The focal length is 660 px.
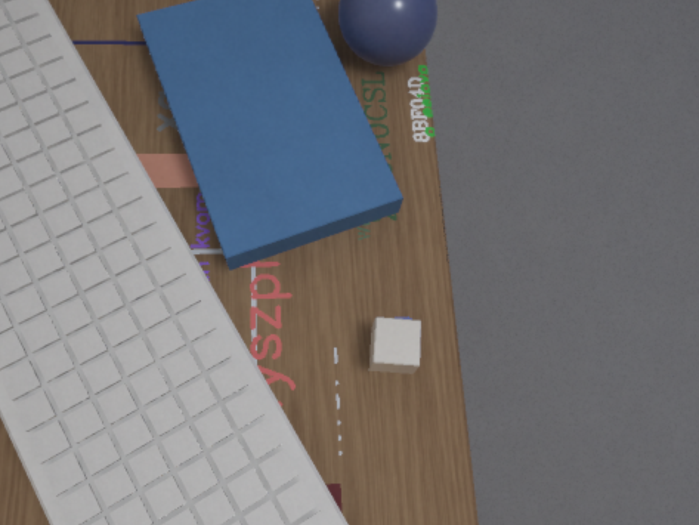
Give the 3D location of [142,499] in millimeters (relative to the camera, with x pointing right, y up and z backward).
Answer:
(-109, -124, -352)

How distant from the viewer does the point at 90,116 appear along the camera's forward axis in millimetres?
422

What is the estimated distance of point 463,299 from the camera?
1.136 meters

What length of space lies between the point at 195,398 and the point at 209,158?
145 millimetres

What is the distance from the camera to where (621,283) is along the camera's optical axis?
45.88 inches

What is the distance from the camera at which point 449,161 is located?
48.24 inches

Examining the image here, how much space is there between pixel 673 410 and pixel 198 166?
3.242 ft

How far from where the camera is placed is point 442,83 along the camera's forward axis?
1.283 metres

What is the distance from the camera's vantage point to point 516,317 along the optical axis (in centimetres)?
113.1

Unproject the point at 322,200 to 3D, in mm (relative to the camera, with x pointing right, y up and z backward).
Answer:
(-16, 38, -406)

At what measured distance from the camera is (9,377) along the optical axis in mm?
366

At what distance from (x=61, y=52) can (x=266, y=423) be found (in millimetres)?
276

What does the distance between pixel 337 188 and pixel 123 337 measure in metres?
0.152

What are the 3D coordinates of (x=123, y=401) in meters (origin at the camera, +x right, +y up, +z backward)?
(-0.123, -0.076, -0.365)

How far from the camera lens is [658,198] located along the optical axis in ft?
4.030

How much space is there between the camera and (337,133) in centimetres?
42.2
